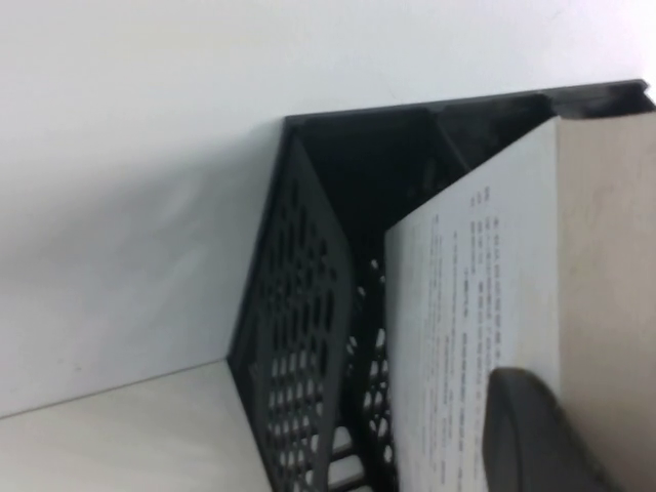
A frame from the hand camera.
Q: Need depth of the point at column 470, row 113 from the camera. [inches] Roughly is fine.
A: 14 in
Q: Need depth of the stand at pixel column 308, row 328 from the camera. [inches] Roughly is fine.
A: 13 in
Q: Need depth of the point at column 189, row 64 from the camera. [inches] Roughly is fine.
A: 10 in
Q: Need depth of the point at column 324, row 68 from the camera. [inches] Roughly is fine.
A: 11 in
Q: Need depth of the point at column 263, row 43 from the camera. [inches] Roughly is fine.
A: 10 in
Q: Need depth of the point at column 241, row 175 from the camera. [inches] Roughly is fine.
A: 13 in
